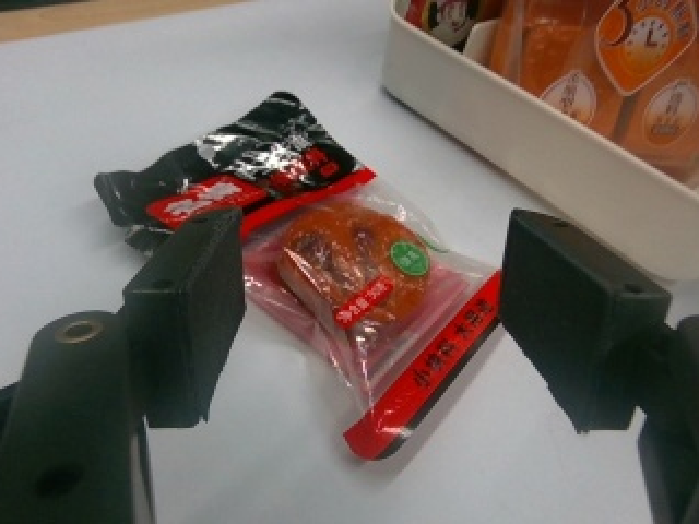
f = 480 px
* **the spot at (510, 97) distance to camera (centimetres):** 23.9
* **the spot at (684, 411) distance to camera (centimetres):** 6.5
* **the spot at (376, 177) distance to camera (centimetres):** 24.8
